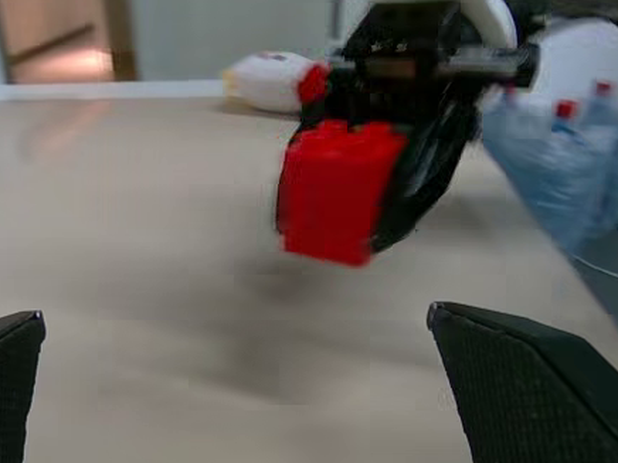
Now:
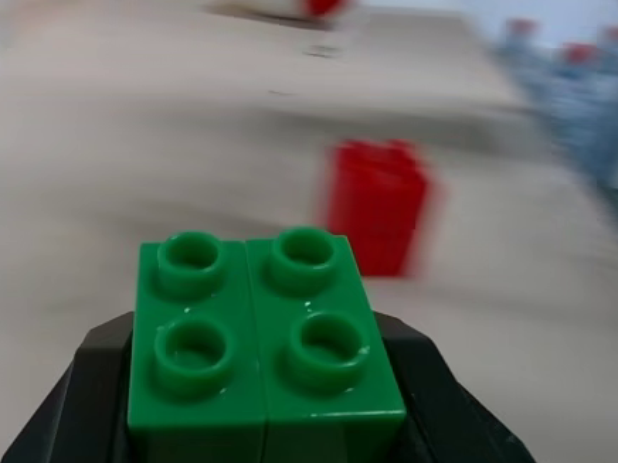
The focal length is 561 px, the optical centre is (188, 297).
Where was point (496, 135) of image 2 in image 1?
[478, 210]
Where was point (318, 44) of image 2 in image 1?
hidden
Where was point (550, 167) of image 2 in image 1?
[528, 237]
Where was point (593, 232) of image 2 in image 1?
[566, 295]
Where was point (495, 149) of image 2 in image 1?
[477, 224]
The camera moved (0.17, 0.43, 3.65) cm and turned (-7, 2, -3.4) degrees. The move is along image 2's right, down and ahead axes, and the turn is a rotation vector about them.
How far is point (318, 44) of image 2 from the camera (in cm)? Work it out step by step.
Match in image 1: hidden, so can't triangulate
Depth ~ 43.3 cm
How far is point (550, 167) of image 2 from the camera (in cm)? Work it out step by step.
Match in image 1: (528, 237)
Lens distortion: too large to triangulate
Depth ~ 27.7 cm
